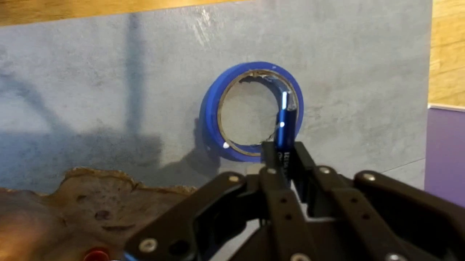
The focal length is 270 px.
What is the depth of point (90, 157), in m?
0.23
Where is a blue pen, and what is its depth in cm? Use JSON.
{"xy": [286, 117], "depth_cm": 15.3}
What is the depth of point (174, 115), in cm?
25.0
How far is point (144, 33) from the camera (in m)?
0.23
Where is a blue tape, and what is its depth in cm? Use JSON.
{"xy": [262, 71], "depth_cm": 24.6}
